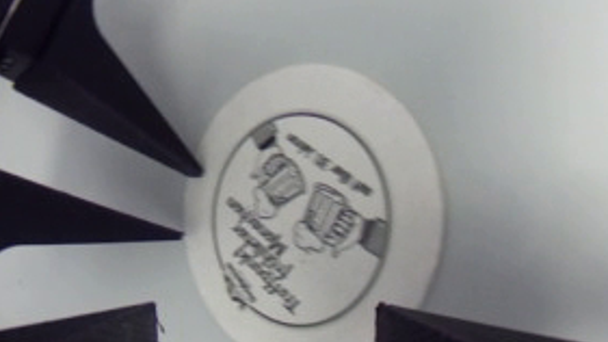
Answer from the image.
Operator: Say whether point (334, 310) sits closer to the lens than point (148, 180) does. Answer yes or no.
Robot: yes
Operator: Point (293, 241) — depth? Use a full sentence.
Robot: Seen from the camera, point (293, 241) lies at a depth of 16.1 centimeters.
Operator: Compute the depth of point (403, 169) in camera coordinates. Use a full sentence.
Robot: The camera's distance to point (403, 169) comes out to 14.3 centimeters.
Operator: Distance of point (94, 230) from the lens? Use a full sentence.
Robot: Relative to the camera, point (94, 230) sits at a depth of 14.4 centimeters.
